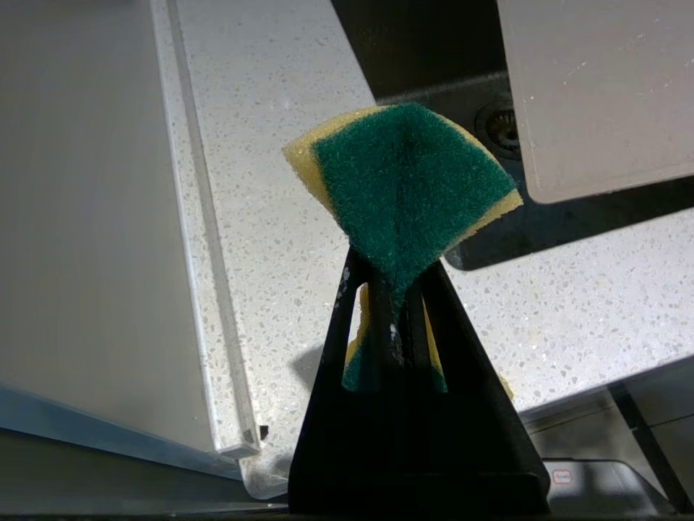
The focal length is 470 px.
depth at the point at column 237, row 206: 14.4 inches
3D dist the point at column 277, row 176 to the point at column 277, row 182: 0.2 inches
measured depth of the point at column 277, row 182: 14.8 inches
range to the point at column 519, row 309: 12.2 inches
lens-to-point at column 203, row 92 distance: 16.9 inches
